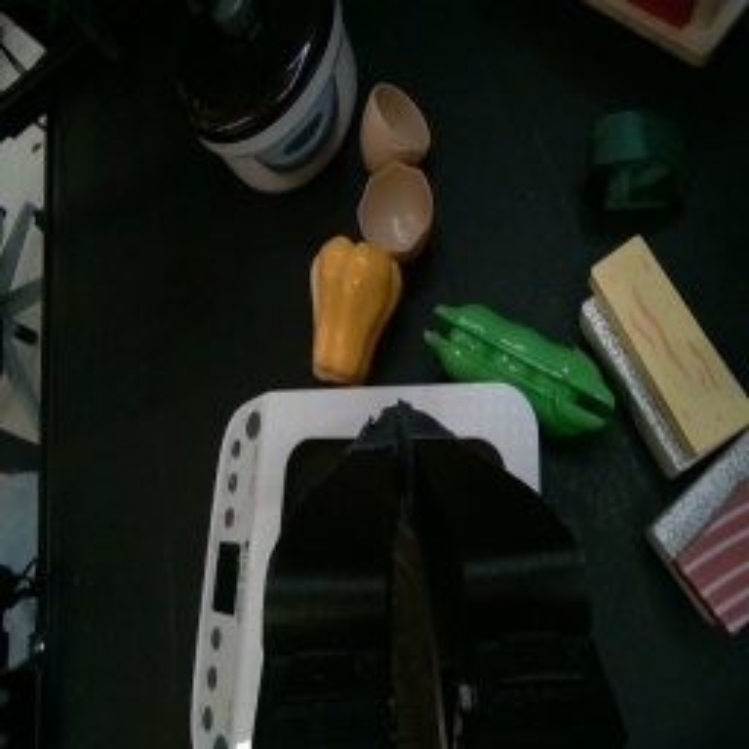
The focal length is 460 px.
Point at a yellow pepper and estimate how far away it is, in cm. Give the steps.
Location: (358, 291)
Endpoints: (314, 310), (390, 310)
Size in pixels = 390 - 314 = 76 px
Physical size: about 4.1 cm
Depth = focal length * physical size / size in pixels = 460 * 4.1 / 76 = 24.8 cm
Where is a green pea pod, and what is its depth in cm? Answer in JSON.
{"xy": [569, 393], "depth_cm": 21.0}
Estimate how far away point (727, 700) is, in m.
0.18
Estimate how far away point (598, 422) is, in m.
0.20
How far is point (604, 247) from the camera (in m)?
0.23
